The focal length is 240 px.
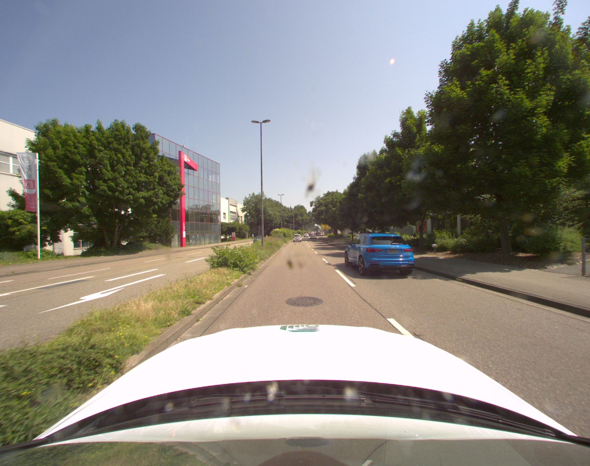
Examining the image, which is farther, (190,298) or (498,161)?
(498,161)

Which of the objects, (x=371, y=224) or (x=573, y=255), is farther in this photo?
(x=371, y=224)

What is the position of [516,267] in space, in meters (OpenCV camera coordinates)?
(8.21, 1.28, 8.87)

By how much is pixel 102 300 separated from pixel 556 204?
18166 millimetres

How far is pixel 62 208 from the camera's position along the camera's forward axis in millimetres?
18298

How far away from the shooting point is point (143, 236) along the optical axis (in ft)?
103

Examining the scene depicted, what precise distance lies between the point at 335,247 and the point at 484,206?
2115cm

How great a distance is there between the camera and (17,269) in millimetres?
13249

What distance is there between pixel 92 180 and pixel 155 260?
942 centimetres

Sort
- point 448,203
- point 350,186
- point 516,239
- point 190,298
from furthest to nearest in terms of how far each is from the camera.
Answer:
point 350,186 → point 516,239 → point 448,203 → point 190,298

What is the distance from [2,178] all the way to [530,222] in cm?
4121

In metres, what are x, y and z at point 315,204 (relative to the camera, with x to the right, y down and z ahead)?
(4.90, -6.81, 58.20)

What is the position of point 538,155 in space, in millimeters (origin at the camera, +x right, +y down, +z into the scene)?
(9005, -2837, 8871)

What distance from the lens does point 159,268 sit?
1262cm

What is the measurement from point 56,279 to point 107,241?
53.5 feet

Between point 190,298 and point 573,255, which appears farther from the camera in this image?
point 573,255

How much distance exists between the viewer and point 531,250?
9.75 meters

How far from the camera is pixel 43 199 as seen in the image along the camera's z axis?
1860cm

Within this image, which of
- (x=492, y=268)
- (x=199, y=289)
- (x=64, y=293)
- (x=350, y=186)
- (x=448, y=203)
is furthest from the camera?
(x=350, y=186)

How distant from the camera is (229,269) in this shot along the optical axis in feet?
28.3

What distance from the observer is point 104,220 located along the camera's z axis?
74.0ft

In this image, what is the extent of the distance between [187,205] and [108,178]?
25919 mm

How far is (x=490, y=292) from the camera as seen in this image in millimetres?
6124
